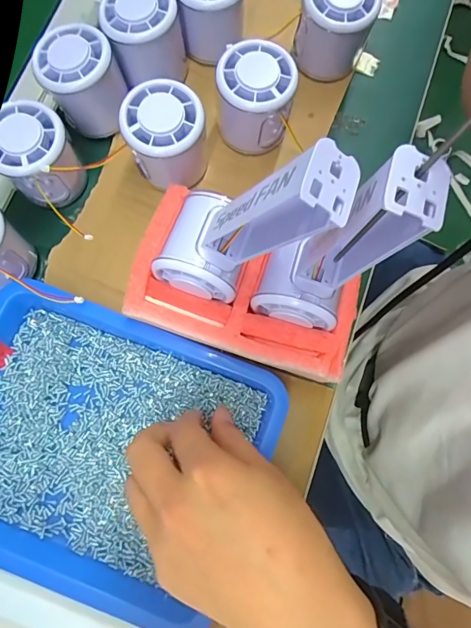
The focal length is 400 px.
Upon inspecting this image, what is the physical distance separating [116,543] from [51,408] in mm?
103

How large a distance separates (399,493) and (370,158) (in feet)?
0.94

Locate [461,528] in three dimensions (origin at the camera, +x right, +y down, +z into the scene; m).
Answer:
(0.150, 0.142, 0.267)

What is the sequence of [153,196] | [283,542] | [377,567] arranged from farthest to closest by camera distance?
[377,567] → [153,196] → [283,542]

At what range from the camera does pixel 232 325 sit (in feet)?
0.87

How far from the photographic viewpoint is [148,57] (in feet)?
1.01

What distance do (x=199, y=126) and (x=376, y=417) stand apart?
29.1 centimetres

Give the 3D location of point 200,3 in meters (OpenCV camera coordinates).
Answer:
(-0.025, -0.223, 0.289)

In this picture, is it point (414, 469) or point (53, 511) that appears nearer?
point (53, 511)

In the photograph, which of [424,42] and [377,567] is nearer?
[424,42]

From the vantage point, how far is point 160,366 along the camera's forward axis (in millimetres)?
292

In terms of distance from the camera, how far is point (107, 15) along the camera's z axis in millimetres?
293

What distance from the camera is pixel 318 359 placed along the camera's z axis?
0.867ft

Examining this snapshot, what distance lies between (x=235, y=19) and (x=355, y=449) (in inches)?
16.32

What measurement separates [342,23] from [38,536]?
41.4 cm

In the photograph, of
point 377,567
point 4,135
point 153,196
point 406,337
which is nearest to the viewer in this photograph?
point 4,135

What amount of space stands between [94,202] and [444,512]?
1.155 feet

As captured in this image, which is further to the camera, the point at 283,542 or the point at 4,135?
the point at 4,135

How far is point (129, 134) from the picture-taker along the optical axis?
0.27 meters

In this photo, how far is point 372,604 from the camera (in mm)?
205

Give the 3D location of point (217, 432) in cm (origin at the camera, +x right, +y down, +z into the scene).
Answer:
(-1.1, 7.7, 26.2)

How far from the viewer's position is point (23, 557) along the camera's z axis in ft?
0.83

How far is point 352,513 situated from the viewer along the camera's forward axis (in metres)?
0.45
